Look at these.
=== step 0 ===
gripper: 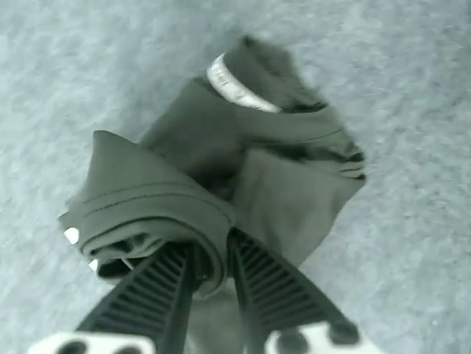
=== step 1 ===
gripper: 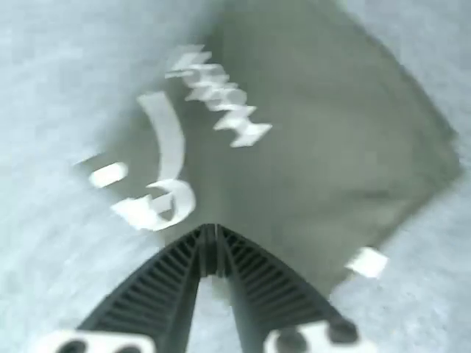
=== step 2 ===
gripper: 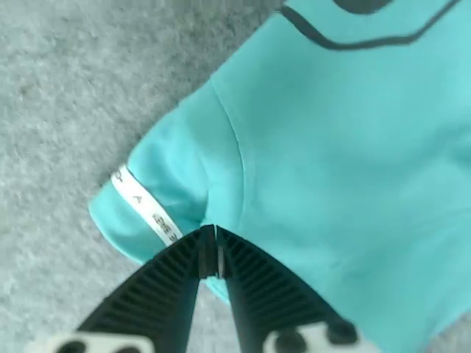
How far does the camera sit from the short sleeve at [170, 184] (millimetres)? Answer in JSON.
{"value_mm": 155}
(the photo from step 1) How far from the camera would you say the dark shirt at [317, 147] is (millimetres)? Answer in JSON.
{"value_mm": 185}
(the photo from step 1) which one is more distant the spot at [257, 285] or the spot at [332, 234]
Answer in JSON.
{"value": "spot at [332, 234]"}
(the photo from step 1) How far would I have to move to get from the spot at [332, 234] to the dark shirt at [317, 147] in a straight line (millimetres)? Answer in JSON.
{"value_mm": 54}
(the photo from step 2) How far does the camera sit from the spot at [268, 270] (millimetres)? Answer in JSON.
{"value_mm": 104}
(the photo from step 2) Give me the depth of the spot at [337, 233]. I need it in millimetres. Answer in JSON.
{"value_mm": 161}
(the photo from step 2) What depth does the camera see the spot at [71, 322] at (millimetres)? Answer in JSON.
{"value_mm": 229}
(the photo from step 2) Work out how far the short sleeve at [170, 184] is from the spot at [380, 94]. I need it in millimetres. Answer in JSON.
{"value_mm": 101}
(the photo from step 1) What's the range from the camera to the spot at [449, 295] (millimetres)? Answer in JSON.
{"value_mm": 212}
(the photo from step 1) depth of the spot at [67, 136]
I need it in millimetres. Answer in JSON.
{"value_mm": 188}
